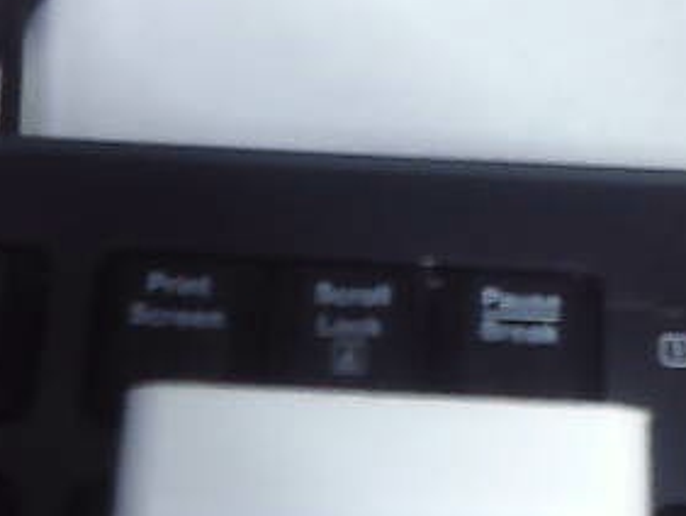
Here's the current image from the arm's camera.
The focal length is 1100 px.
What's the distance to the spot at pixel [648, 349] from the camera position? I need it in mm.
about 122 mm
Along the viewing direction, how far away is the spot at pixel [662, 35]? I need it in mm.
about 161 mm
How far from the camera would you say the spot at pixel [465, 237] is? I need it in mm.
about 125 mm
Guess how far the spot at pixel [473, 210] is from the lens. I need it in mm.
about 126 mm
Find the depth of the spot at pixel [370, 419]. I need it in mm.
about 85 mm
